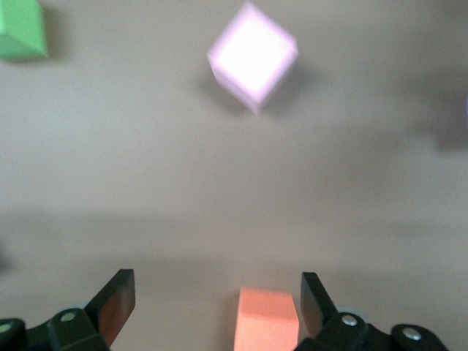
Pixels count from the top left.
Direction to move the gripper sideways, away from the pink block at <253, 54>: left.
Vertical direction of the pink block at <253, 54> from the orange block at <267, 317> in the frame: up
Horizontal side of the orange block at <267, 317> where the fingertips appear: left
